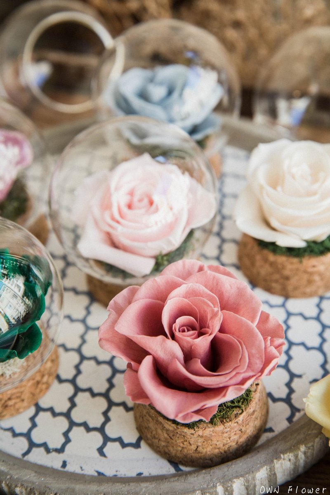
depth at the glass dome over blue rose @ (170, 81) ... 40.9 centimeters
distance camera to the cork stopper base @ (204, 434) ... 29.5 centimeters
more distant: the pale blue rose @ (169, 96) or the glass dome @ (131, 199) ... the pale blue rose
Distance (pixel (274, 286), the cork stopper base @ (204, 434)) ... 10.1 centimeters
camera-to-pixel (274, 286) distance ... 37.0 centimeters
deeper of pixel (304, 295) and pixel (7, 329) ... pixel (304, 295)
